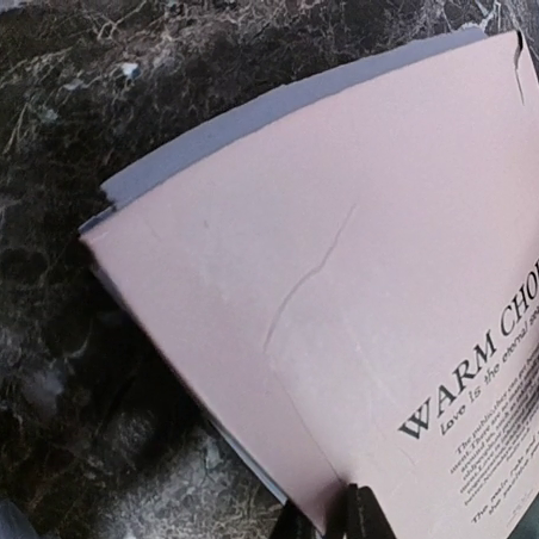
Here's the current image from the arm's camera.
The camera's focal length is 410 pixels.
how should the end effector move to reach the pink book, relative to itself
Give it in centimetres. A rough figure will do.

0 to the right / 6 up / 1 forward

